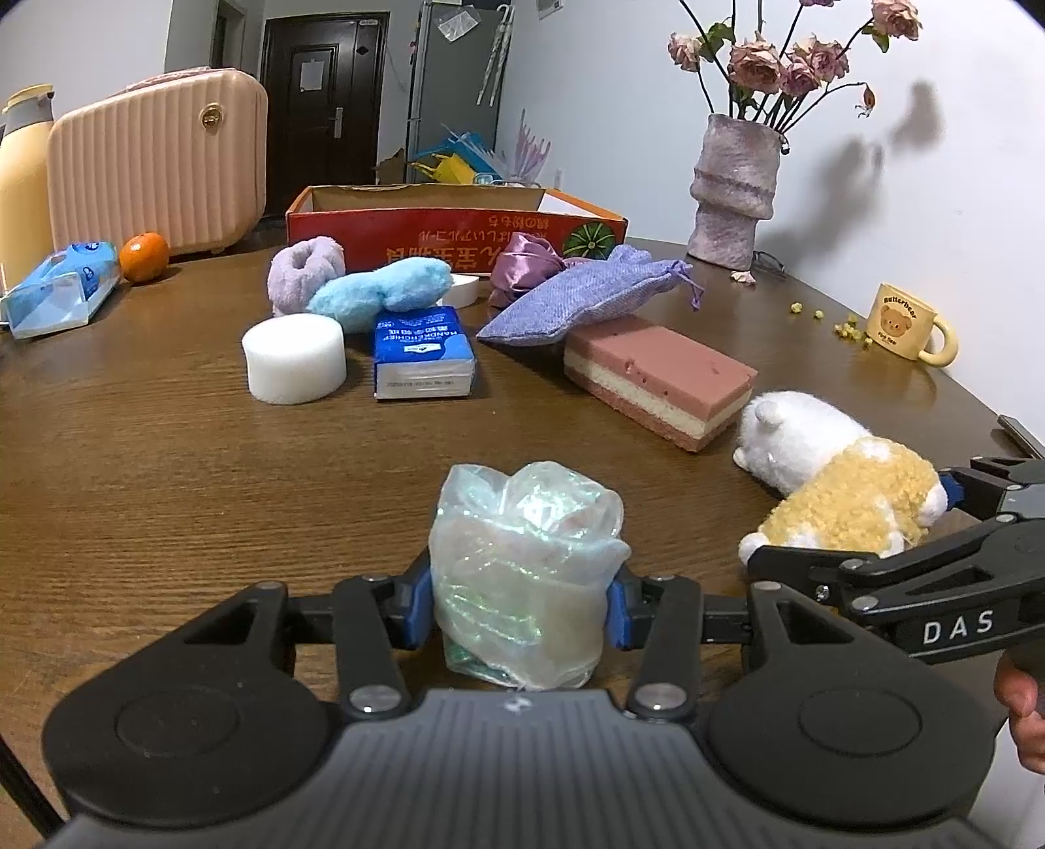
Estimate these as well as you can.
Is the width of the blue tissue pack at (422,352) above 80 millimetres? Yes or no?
no
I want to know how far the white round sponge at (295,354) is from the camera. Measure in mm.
approx. 233 millimetres
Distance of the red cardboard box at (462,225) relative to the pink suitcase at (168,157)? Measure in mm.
approx. 381 millimetres
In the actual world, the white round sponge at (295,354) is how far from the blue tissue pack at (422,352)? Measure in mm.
approx. 68 millimetres
